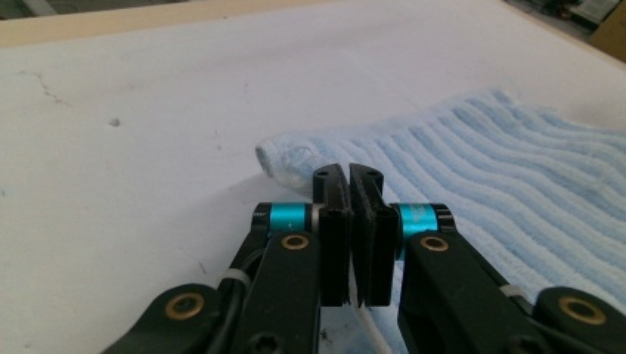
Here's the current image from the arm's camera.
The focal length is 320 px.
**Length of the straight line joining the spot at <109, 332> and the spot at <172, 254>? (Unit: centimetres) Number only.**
3.4

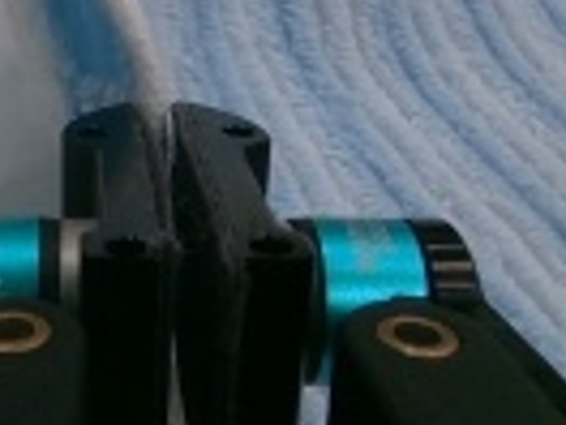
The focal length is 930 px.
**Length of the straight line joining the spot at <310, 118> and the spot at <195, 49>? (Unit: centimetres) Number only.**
2.0

